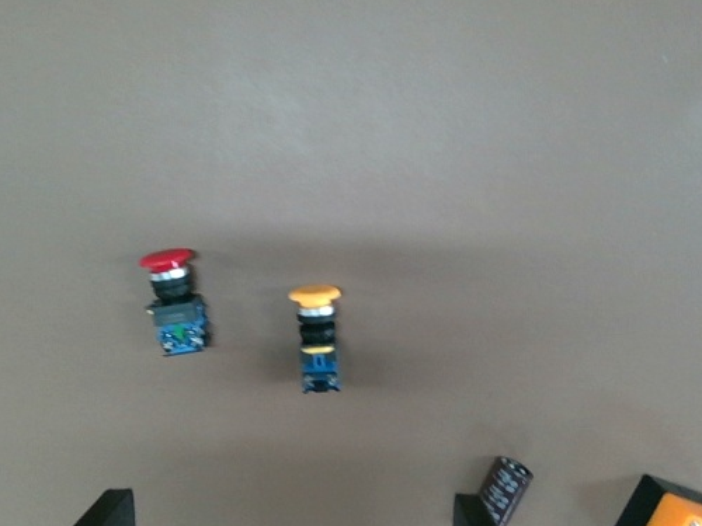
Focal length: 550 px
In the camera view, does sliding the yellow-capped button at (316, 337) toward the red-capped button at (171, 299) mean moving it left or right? left
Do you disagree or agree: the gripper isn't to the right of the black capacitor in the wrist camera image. agree
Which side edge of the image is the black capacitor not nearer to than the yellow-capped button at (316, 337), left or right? left
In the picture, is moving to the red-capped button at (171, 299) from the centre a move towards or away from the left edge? towards
